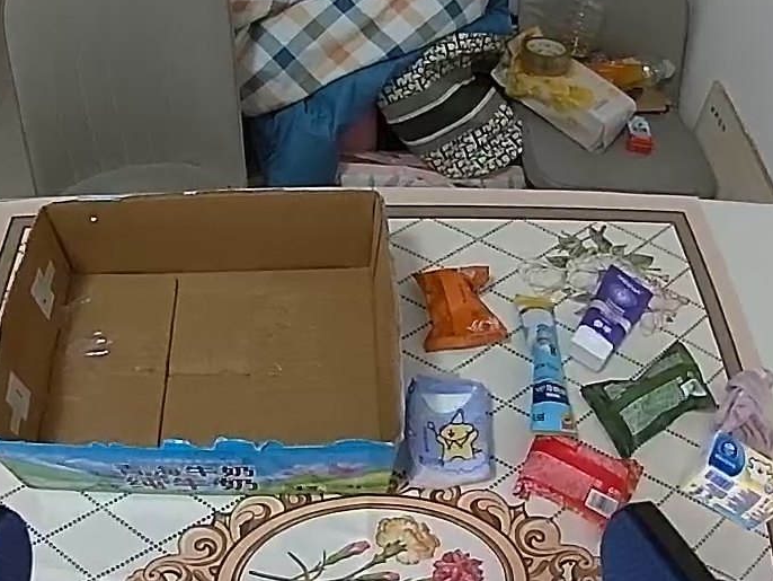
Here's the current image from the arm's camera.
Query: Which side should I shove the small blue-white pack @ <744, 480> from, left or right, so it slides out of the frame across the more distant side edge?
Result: right
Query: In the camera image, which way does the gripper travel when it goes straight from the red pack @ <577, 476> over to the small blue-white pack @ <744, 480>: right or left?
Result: right
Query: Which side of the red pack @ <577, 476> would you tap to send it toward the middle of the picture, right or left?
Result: right
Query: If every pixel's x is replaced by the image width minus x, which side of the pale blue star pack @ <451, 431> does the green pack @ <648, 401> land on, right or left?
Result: left
